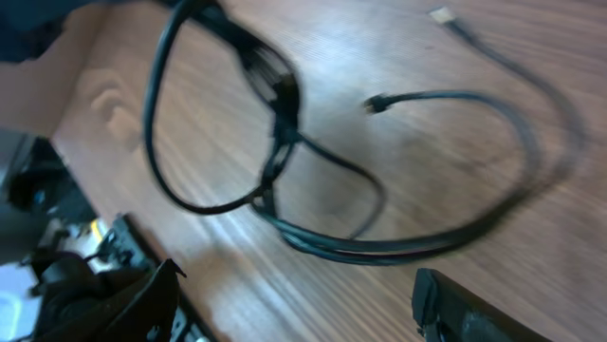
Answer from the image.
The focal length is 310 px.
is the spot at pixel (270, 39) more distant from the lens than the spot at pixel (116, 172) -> No.
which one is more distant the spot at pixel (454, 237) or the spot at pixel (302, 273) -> The spot at pixel (302, 273).
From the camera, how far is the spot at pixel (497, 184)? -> 27.0 centimeters.
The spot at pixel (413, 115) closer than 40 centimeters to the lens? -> Yes.
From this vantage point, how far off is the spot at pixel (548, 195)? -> 25.1 centimeters.
